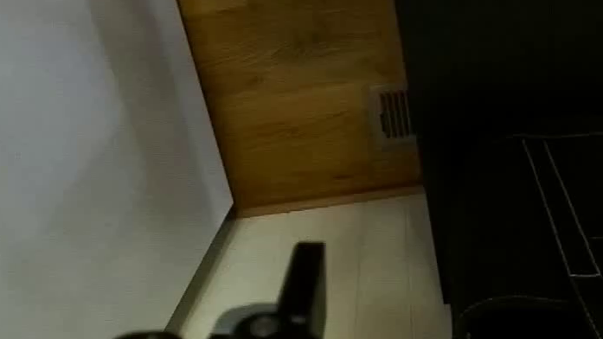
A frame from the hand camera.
Need the farther of point (364, 29) and point (124, 216) from the camera.
Point (364, 29).

For this photo, is point (445, 308) or point (407, 248) closer to the camera?
Point (445, 308).

Report the depth value at point (174, 195). In centimeters, please. No need to be exact.
Approx. 103 centimetres.

